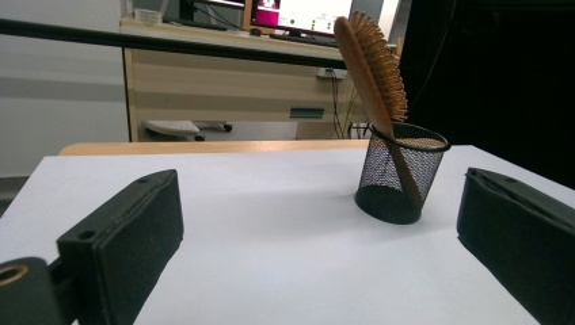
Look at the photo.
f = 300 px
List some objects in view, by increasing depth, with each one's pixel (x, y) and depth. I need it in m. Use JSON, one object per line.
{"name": "wooden hairbrush", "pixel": [368, 60], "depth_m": 0.279}
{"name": "black mesh cup", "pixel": [399, 172], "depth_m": 0.317}
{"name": "wooden desk", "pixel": [219, 146], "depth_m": 0.518}
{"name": "wooden desk", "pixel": [163, 44], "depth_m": 0.983}
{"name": "wooden desk", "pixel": [160, 85], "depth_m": 1.336}
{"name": "computer monitor", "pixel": [494, 76], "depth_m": 1.364}
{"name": "white office chair", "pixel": [171, 127], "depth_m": 1.891}

